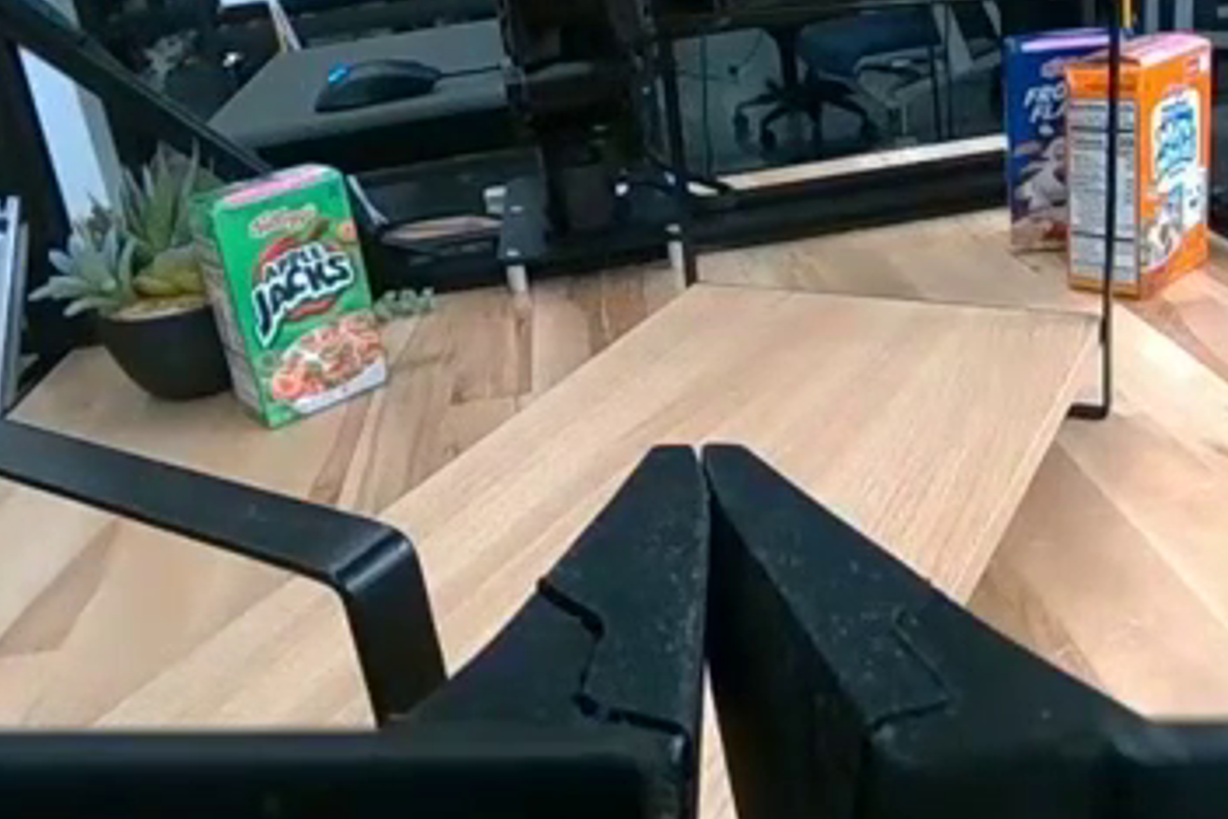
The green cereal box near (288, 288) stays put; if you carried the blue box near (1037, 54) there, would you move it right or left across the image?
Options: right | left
left
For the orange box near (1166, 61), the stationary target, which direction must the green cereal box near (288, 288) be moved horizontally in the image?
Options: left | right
right
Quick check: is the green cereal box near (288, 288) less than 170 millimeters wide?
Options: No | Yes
Yes
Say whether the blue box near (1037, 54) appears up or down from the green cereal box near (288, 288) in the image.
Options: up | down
up
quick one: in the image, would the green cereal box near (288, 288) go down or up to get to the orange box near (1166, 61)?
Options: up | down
up
